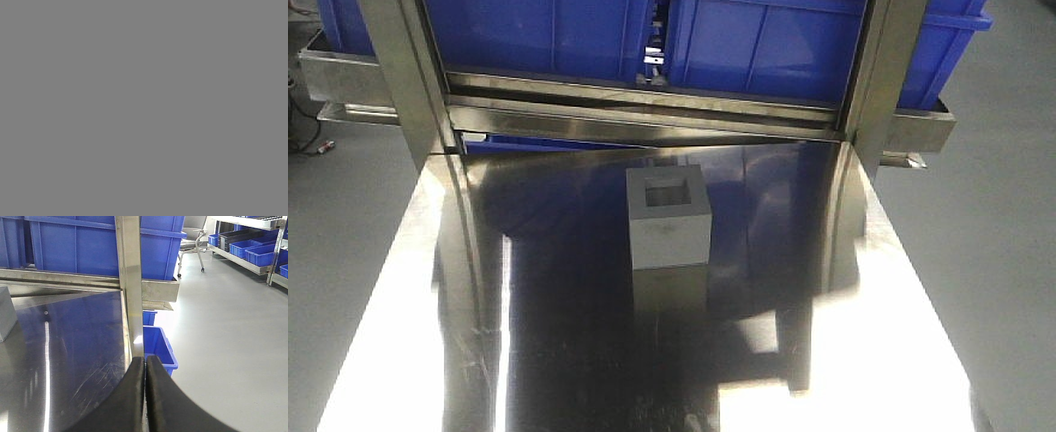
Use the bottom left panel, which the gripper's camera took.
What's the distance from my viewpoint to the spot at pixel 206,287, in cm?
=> 286 cm
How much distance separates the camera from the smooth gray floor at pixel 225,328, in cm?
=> 192 cm
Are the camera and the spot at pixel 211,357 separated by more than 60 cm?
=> yes
